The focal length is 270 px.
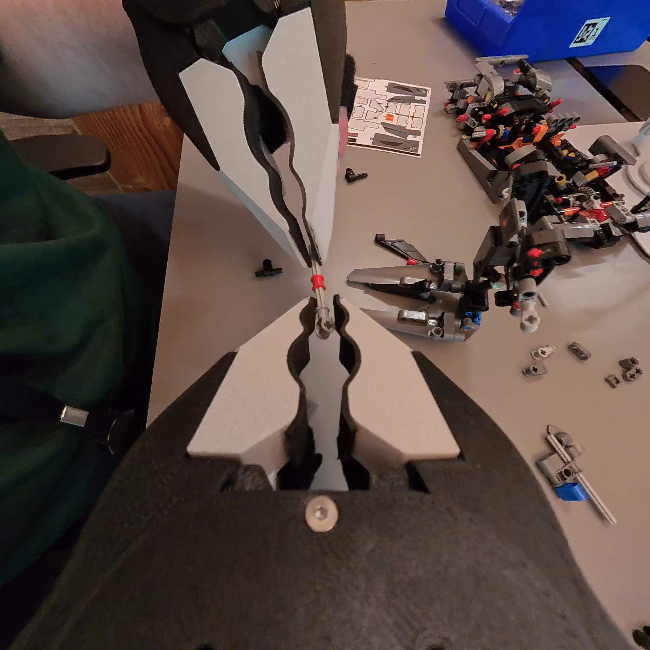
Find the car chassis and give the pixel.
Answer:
(527,158)

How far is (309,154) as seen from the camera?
0.128m

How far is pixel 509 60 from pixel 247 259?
0.387m

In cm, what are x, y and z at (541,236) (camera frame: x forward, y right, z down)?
(12.2, 9.7, -4.0)

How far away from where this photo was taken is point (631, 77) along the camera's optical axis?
1.366 ft

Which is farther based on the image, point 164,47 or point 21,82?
point 21,82

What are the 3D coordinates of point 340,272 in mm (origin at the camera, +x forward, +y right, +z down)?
(253, 14, -49)

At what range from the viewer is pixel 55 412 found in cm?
14.5

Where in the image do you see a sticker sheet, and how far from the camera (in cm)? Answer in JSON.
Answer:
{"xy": [390, 116], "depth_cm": 35.9}

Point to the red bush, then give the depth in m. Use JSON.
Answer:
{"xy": [317, 281], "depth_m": 0.144}

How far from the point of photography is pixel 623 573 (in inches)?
6.43

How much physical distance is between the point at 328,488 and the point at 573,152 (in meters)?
0.392

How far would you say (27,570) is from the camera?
0.195m

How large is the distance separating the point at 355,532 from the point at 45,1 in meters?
0.338

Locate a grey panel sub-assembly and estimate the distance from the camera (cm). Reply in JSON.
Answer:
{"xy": [422, 302], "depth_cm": 24.1}

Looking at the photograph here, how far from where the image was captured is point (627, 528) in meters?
0.173

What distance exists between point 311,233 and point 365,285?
114mm

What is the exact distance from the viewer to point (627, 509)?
17.8cm

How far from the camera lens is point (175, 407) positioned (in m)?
0.074

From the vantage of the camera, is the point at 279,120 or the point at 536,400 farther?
the point at 536,400

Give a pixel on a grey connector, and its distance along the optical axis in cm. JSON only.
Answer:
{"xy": [325, 322], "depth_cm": 13.6}

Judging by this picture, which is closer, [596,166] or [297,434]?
[297,434]
